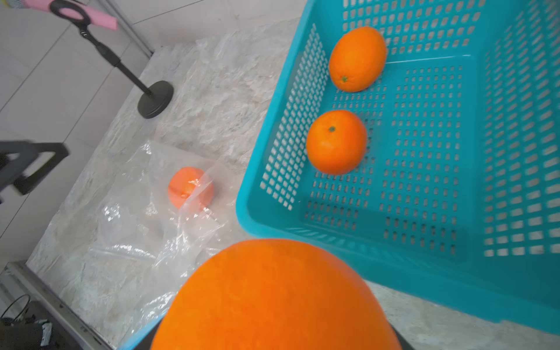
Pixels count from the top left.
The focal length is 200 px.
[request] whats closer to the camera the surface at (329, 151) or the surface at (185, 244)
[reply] the surface at (329, 151)
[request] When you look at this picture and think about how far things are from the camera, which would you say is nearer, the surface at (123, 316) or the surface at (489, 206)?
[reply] the surface at (489, 206)
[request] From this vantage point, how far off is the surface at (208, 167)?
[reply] approx. 38.8 centimetres
